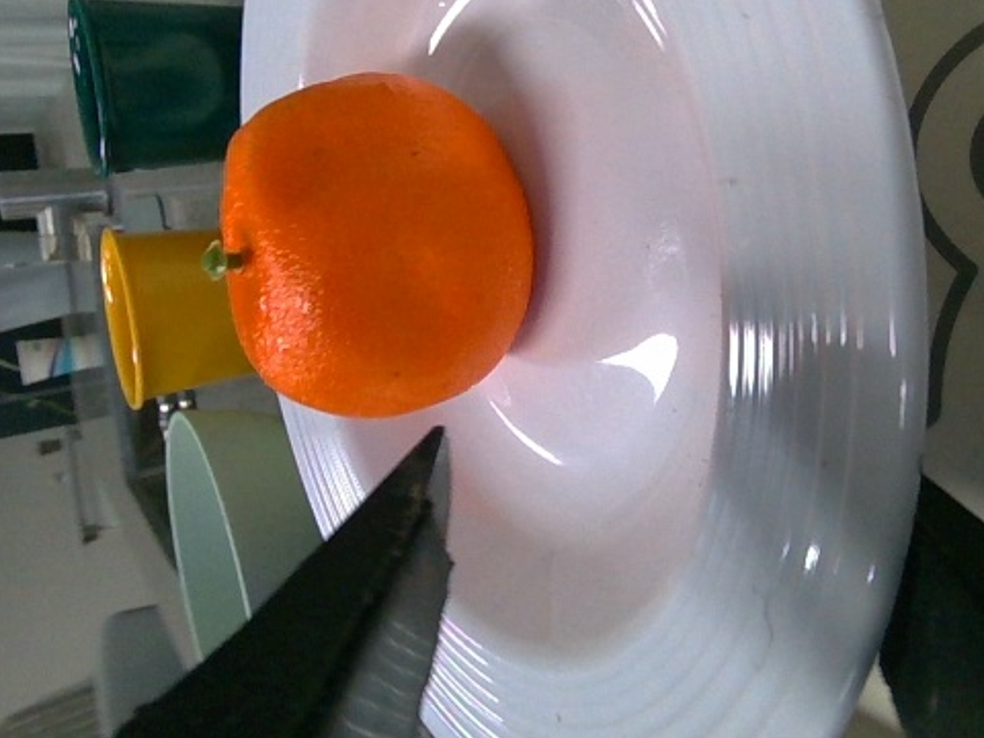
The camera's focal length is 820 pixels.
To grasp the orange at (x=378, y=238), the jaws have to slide left.
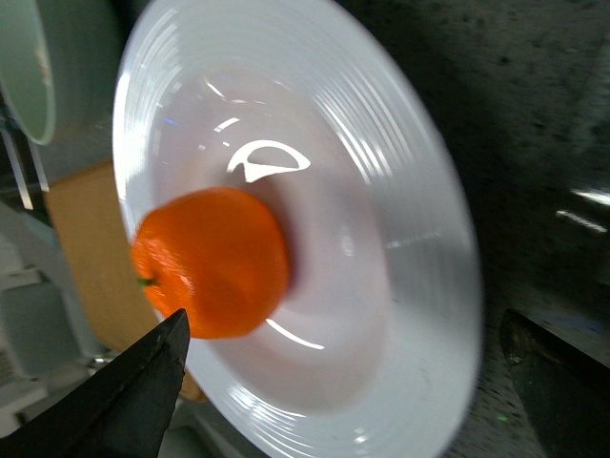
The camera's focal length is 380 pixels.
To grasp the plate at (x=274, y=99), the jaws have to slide left.
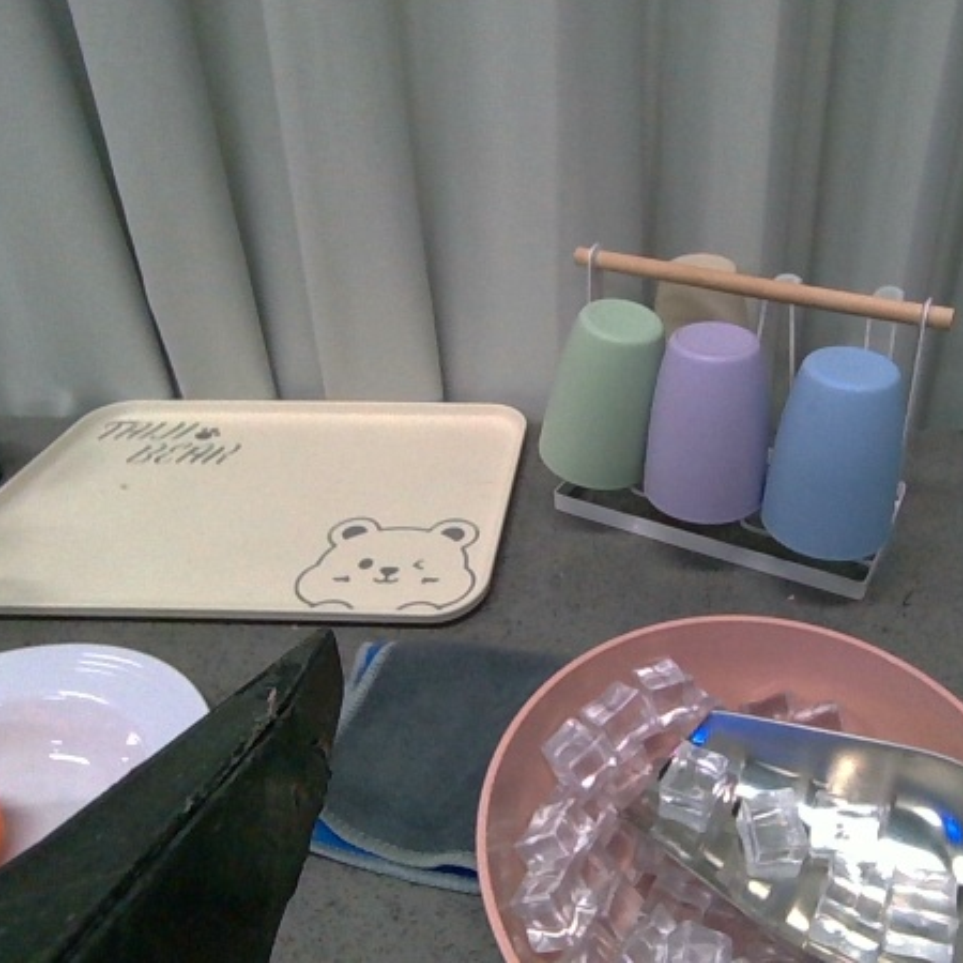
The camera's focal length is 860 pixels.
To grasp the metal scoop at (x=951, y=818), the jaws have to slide right.
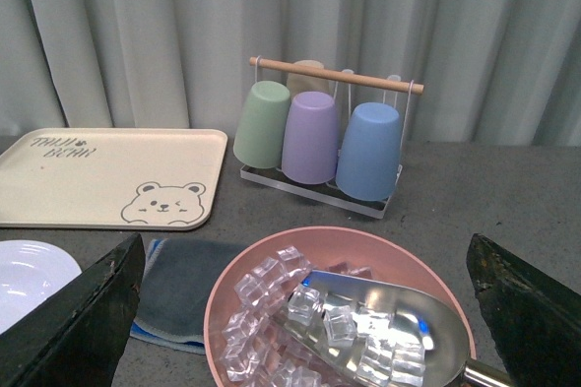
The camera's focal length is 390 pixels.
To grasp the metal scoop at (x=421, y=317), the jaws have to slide right.
